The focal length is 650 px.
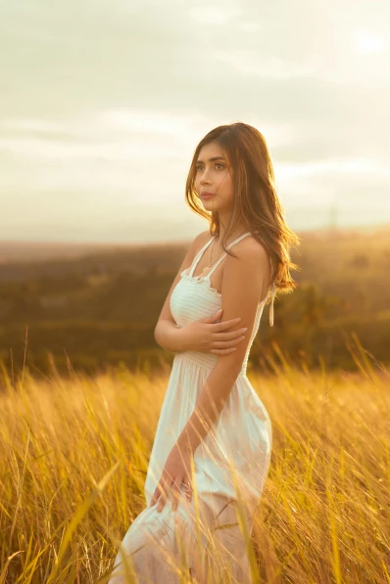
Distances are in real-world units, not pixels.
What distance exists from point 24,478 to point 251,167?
70.5 inches

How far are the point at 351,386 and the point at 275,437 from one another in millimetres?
2234

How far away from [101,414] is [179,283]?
165 centimetres

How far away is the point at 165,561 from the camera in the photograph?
6.76ft

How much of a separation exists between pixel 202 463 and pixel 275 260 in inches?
32.5

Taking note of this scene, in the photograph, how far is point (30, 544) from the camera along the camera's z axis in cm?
254

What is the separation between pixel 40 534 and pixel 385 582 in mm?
1524

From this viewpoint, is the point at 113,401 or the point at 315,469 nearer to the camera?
the point at 315,469

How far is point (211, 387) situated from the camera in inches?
94.4

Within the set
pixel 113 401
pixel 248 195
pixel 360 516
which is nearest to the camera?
pixel 360 516

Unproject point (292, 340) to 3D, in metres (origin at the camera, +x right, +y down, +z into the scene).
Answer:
(8.53, 4.28, 56.76)

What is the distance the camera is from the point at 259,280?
2.47 meters

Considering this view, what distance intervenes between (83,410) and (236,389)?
218 centimetres

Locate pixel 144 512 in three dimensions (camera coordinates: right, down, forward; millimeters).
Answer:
(-177, 775, 2305)

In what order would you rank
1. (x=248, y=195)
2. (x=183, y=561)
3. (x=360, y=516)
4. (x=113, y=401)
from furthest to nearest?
1. (x=113, y=401)
2. (x=248, y=195)
3. (x=360, y=516)
4. (x=183, y=561)

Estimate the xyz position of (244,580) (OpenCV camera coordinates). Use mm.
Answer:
(168, 981, 2216)

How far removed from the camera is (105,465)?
131 inches

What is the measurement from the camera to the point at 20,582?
8.29ft

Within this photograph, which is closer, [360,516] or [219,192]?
[360,516]

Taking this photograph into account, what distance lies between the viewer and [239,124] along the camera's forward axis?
2.67 meters

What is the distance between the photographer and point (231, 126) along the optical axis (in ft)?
8.75

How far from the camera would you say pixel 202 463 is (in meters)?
2.38
